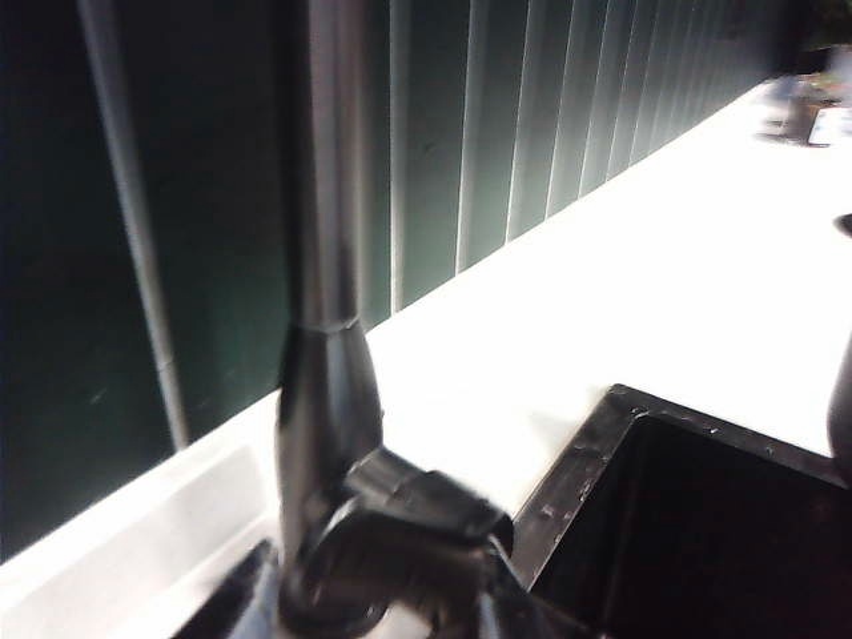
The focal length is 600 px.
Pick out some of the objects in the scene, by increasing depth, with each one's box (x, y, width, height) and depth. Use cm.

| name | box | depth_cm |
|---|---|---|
| black faucet | [280, 0, 272, 638] | 13.9 |
| black sink | [514, 386, 338, 253] | 40.9 |

